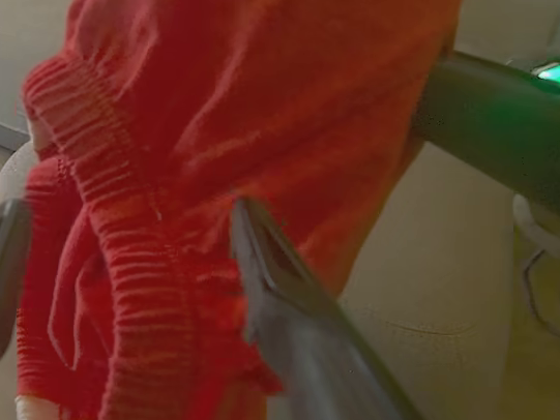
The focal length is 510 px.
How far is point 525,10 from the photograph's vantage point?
65.09 inches

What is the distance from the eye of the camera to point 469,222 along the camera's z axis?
0.585 meters

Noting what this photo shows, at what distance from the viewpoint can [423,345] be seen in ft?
1.507

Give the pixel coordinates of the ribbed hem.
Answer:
(118,312)

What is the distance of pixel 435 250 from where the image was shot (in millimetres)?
517
